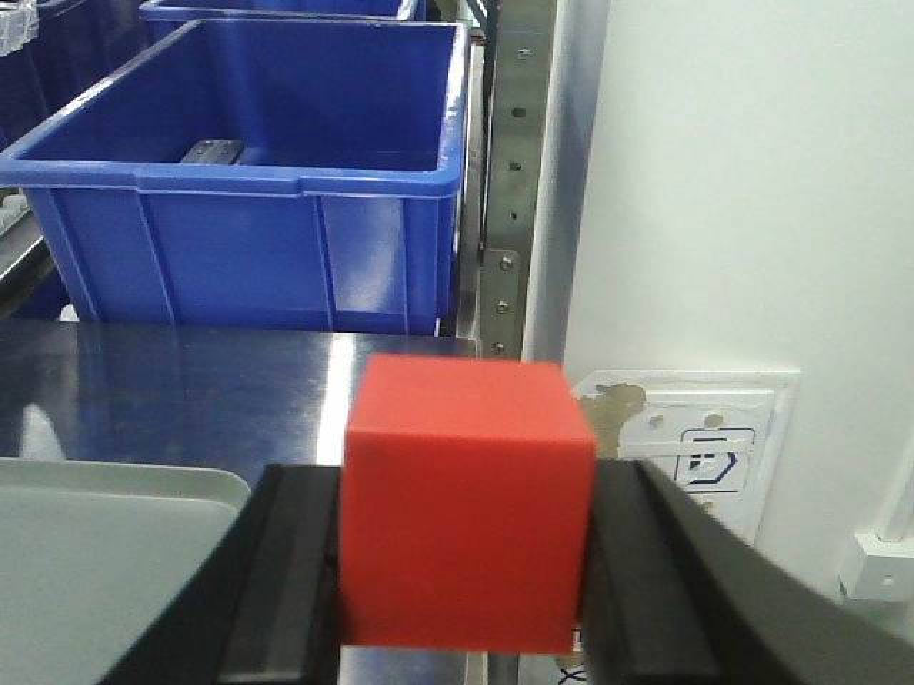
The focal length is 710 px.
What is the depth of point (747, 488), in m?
0.924
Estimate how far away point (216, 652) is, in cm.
7.3
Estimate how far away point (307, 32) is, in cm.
87.8
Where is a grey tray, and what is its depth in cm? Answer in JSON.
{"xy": [103, 541], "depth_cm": 37.4}
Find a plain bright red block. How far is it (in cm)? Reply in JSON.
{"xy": [467, 467], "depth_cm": 9.1}
